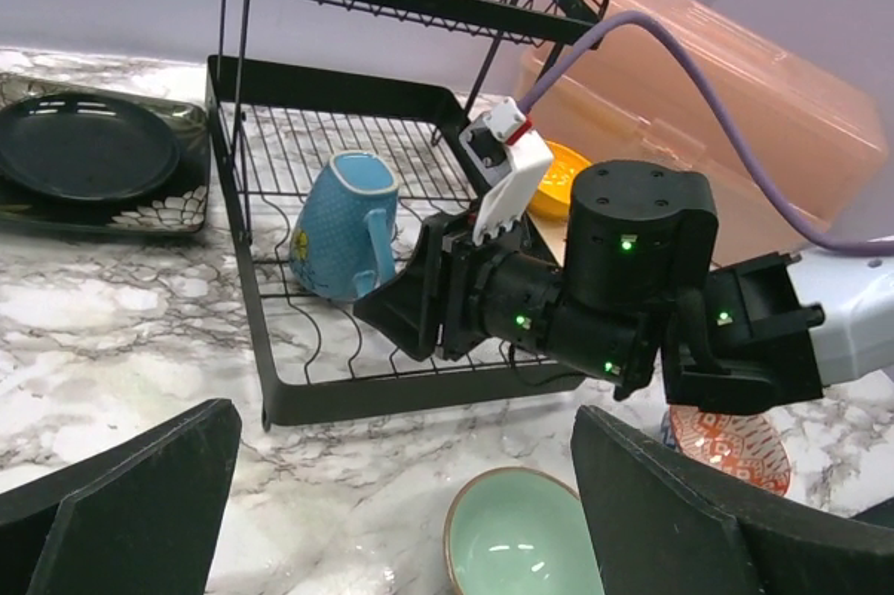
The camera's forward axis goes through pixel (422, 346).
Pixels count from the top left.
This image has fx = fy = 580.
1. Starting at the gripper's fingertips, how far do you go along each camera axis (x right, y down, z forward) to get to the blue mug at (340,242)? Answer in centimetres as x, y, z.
[-5.7, -9.9, 29.9]
